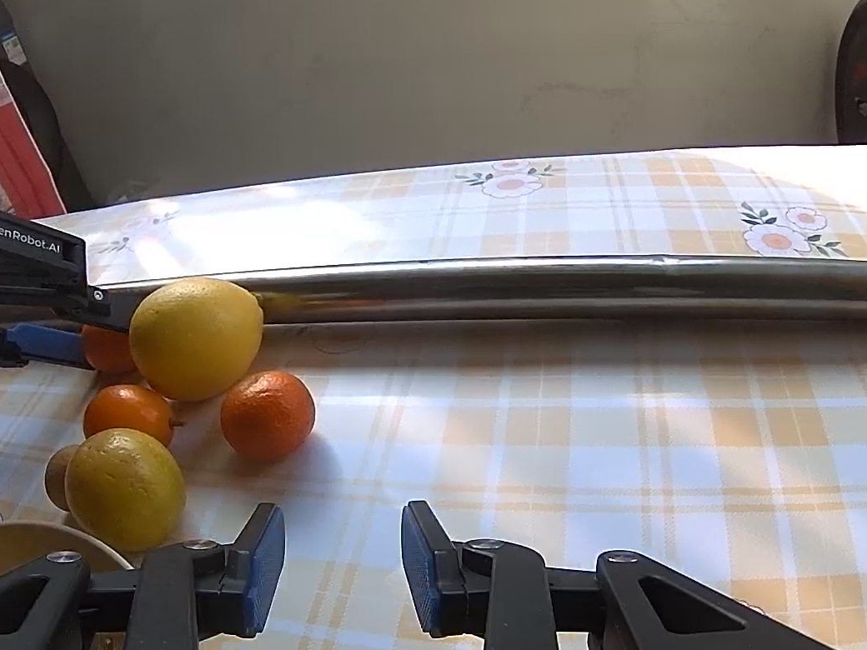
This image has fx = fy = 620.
width check, the big lemon near (x=196, y=337) vs 4cm: is it wider
Options: No | Yes

Yes

Camera-to-long steel pole near (x=578, y=287) range?
Options: 25cm | 13cm

25cm

What's the distance between the big lemon near (x=196, y=337) and the long steel pole near (x=578, y=287)?
Options: 17cm | 32cm

17cm

